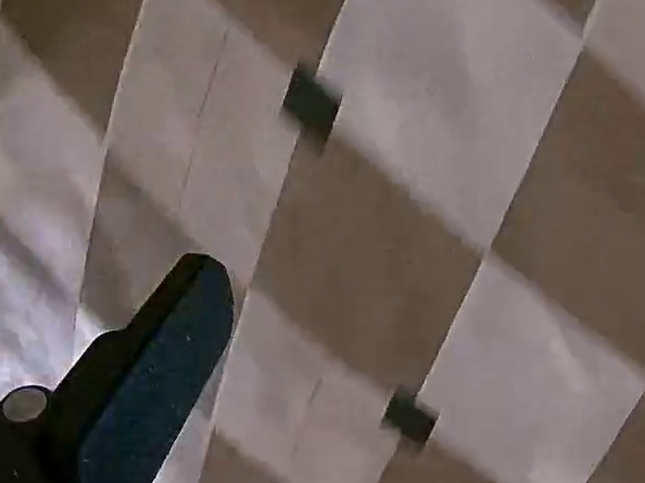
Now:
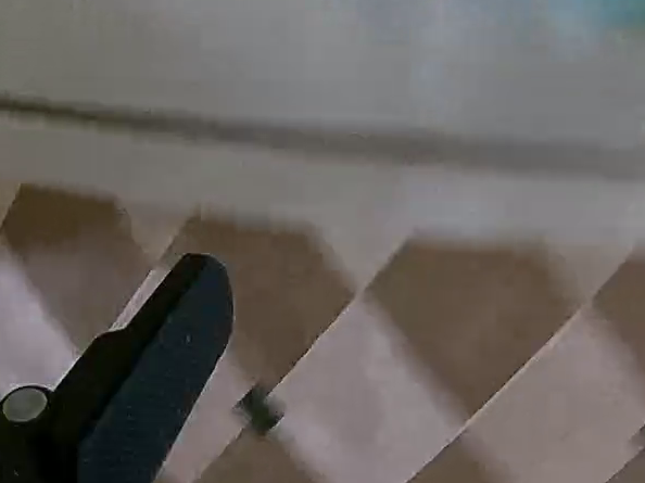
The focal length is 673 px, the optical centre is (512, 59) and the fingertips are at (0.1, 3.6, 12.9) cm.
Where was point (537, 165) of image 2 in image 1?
out of view
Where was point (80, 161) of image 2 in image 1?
out of view
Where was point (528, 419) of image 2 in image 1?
out of view
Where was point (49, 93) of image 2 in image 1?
out of view
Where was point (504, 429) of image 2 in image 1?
[638, 25]
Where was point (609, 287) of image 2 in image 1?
out of view
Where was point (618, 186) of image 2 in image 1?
out of view
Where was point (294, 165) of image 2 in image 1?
out of view
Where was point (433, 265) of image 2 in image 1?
out of view
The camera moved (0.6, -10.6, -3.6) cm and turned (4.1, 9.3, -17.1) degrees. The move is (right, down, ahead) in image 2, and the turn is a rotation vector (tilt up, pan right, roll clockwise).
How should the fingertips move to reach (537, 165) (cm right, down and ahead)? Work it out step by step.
Match in image 1: out of view, so can't triangulate
Depth ≈ 18.1 cm
Right of the camera = (x − centre x) × depth / focal length = (537 − 512) × 18.1 / 673 = 0.7 cm
Down from the camera = (y − centre y) × depth / focal length = (165 − 59) × 18.1 / 673 = 2.9 cm
Offset = (right, down, depth) − fingertips = (0.7, 2.9, 18.1) − (0.1, 3.6, 12.9) = (0.6, -0.7, 5.2) cm
Between the fingers? no
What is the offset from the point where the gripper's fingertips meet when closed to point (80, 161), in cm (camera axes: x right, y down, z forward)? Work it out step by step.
Match in image 1: out of view, so can't triangulate
Depth ≈ 16.7 cm
Right of the camera ≈ -12.7 cm
Down from the camera ≈ 3.0 cm
Offset = (right, down, depth) − fingertips = (-12.7, 3.0, 16.7) − (0.1, 3.6, 12.9) = (-12.8, -0.6, 3.8) cm
Between the fingers? no
